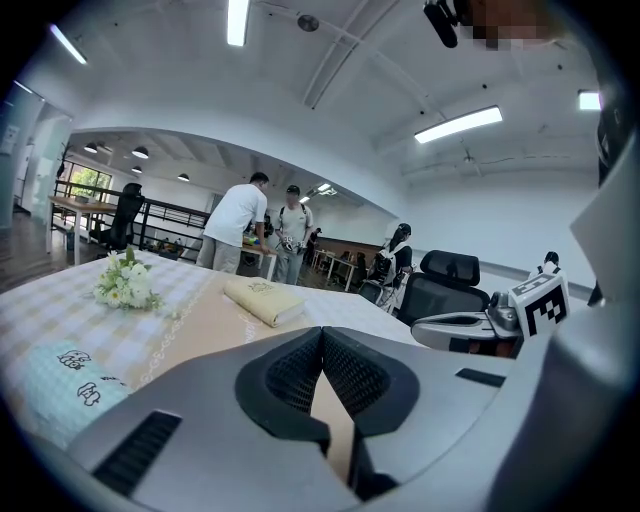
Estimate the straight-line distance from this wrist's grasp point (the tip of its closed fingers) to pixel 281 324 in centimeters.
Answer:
30.7

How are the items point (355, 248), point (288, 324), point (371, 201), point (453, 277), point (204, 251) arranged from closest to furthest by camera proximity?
point (288, 324) < point (453, 277) < point (204, 251) < point (371, 201) < point (355, 248)

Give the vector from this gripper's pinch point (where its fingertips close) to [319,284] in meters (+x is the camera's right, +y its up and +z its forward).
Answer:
(0.007, -0.687, 3.664)

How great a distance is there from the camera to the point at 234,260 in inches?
50.58

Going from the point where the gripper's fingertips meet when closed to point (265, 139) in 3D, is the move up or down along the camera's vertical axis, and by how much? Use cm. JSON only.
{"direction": "up", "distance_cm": 189.5}

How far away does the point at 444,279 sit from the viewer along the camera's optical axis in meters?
0.72

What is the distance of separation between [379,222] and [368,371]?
13.536ft

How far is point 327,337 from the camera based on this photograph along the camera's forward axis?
0.10m

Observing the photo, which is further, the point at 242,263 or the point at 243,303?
the point at 242,263

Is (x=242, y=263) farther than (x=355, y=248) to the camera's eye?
No

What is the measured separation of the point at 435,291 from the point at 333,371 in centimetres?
95.0

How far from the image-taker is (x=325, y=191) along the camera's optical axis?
4560 mm

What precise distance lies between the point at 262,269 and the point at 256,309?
10.626 ft

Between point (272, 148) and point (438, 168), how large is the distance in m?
3.10

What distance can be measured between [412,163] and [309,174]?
2253 millimetres

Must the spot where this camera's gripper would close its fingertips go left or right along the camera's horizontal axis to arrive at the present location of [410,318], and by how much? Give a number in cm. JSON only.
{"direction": "right", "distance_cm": 55.5}

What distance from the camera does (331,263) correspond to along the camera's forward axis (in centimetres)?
473.8

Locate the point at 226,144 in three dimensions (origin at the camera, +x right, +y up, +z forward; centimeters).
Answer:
(-144.7, 174.2, 183.3)

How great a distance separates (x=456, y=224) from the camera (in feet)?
6.87

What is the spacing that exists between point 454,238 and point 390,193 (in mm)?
1626

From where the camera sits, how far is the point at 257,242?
6.722ft

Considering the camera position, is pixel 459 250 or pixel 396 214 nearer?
pixel 459 250

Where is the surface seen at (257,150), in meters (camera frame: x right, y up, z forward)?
(-0.952, 1.632, 1.975)

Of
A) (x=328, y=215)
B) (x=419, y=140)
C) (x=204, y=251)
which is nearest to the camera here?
(x=204, y=251)

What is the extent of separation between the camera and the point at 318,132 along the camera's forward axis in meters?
2.24

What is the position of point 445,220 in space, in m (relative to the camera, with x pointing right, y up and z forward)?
(2.353, 0.649, 2.291)

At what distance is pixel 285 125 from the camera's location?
2.02 metres
